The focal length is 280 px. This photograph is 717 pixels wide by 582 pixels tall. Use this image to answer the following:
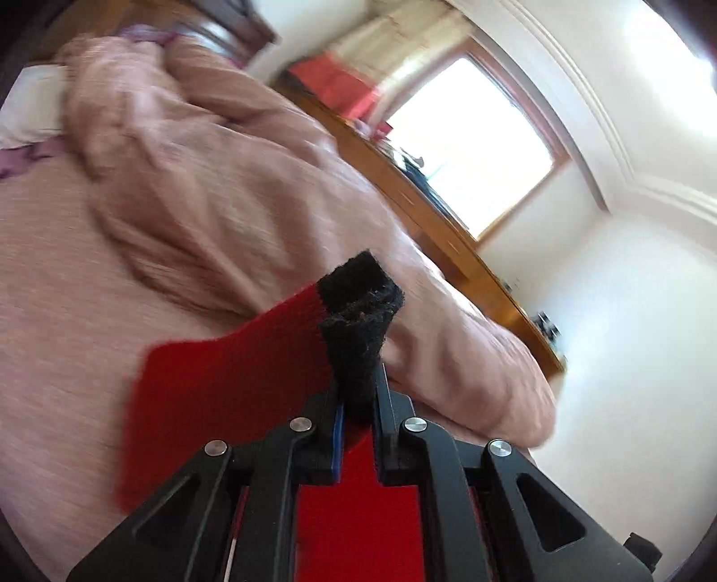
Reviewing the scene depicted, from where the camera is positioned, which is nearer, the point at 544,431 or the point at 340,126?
the point at 544,431

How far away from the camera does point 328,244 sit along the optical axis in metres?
0.292

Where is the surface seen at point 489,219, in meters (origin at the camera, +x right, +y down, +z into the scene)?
(1.289, -0.807, 2.421)

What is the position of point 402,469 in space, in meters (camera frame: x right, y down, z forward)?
(0.012, 0.044, 0.062)

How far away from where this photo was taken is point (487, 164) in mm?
2201

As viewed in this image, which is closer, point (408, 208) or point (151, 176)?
point (151, 176)

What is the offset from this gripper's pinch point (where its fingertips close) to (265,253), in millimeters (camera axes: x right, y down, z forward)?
(-98, -85, 148)

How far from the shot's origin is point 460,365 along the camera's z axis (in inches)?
15.32

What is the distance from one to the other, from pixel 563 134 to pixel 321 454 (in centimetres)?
319.5

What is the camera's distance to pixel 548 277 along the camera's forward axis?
2.340 m

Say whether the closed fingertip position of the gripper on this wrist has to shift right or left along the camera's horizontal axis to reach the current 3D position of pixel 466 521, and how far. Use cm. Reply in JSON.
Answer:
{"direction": "right", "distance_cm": 2.2}

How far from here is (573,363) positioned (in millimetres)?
1623

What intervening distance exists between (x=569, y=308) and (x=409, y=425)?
2.637m

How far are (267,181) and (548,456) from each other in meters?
2.128

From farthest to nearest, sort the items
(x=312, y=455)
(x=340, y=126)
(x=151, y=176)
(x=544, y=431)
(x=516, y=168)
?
(x=516, y=168) → (x=340, y=126) → (x=544, y=431) → (x=151, y=176) → (x=312, y=455)

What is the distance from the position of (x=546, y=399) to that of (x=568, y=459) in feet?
3.918

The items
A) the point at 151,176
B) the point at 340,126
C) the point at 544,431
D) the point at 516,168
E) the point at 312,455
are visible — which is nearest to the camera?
the point at 312,455

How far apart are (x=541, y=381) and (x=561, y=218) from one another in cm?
241.7

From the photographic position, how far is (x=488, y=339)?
1.381 feet

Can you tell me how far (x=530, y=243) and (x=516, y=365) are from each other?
243.0 cm

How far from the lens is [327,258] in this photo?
0.951ft

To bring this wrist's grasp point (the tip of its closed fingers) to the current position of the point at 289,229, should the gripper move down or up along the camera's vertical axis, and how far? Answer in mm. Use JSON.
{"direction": "up", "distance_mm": 112}

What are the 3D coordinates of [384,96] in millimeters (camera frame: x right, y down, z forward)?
(214, -1695, 1820)

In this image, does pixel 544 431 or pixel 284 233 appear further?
pixel 544 431

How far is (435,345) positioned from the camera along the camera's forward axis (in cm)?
35.5

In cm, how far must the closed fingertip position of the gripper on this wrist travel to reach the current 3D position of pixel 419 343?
22.8

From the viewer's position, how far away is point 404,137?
7.120 feet
